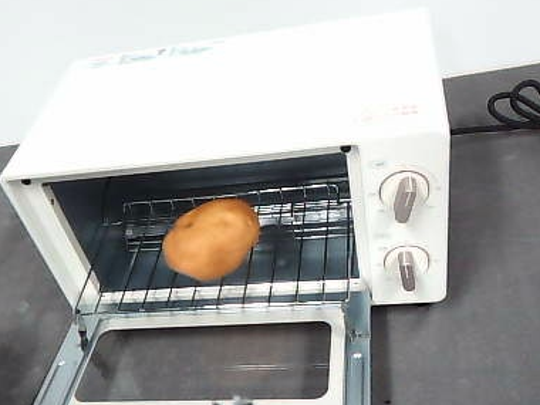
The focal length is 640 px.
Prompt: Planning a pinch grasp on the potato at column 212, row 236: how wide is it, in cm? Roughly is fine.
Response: About 6 centimeters

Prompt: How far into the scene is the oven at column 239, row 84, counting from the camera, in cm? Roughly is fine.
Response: About 55 centimeters

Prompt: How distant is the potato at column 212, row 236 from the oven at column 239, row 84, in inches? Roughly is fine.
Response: About 5 inches

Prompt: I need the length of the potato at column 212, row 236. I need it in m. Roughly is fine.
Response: About 0.09 meters

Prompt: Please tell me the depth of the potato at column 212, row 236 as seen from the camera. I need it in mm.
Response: About 535 millimeters

